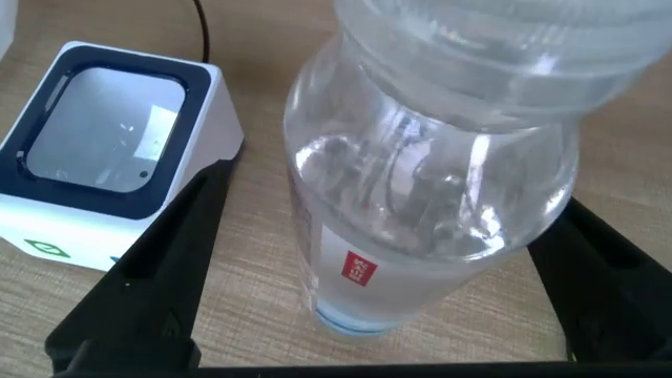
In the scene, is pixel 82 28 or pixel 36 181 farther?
pixel 82 28

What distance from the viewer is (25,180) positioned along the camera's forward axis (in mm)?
144

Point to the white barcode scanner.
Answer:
(105,137)

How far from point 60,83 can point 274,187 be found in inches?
4.82

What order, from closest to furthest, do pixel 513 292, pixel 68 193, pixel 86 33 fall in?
pixel 68 193 → pixel 513 292 → pixel 86 33

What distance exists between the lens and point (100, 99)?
6.33 inches

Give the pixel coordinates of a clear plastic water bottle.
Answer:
(421, 210)

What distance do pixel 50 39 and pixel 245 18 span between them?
0.153 metres

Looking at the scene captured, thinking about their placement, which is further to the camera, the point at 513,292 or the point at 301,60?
the point at 301,60

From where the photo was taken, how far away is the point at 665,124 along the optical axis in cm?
27.2

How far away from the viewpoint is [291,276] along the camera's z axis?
19.1 centimetres

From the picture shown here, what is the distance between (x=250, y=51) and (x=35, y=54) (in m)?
0.162

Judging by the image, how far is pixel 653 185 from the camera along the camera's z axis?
0.790ft

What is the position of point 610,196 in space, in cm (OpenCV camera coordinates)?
(19.0, 0.7, 23.3)

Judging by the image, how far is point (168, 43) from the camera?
0.272m

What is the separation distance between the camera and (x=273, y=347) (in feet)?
0.569

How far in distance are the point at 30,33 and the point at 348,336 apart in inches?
13.13

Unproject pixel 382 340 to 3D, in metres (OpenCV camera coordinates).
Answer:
(0.025, 0.081, 0.179)

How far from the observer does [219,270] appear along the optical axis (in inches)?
7.46
